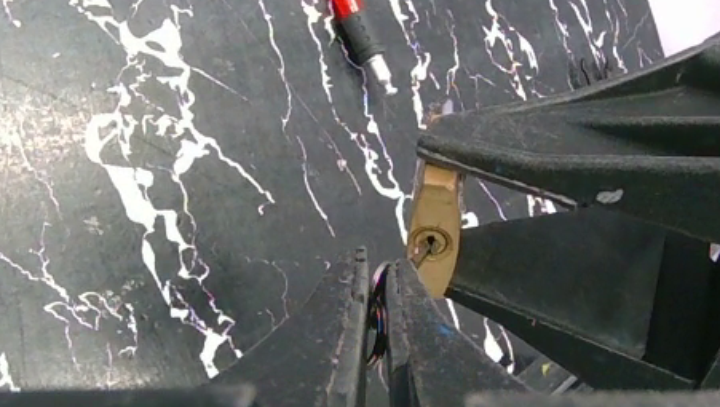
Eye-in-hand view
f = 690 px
How far does the spot at <122, 133> lie from the point of view of this shot?
A) 0.29 m
B) 0.14 m
-> A
How far does the spot at <280, 43> lie from the point of view of this shot?
A) 0.08 m
B) 0.35 m
C) 0.17 m
D) 0.04 m
-> B
How far does the spot at <634, 106> lie from the point of view of this shot?
A) 0.17 m
B) 0.04 m
C) 0.02 m
D) 0.09 m
-> A
How far does the spot at <637, 377> lie from the point of view of this shot?
A) 0.17 m
B) 0.09 m
C) 0.62 m
D) 0.33 m
-> A
How far does the spot at <146, 299> lie from the point of view of this shot?
A) 0.15 m
B) 0.29 m
C) 0.55 m
-> B
How far does the spot at <332, 104> lie from the point of view of this shot?
A) 0.37 m
B) 0.19 m
C) 0.72 m
D) 0.10 m
-> A
Can you tell how far the spot at <7, 160> is from the camera?
A) 0.54 m
B) 0.26 m
C) 1.09 m
-> B
how far is it the spot at <332, 104> to the spot at <637, 377>
A) 0.23 m
B) 0.45 m
-> A
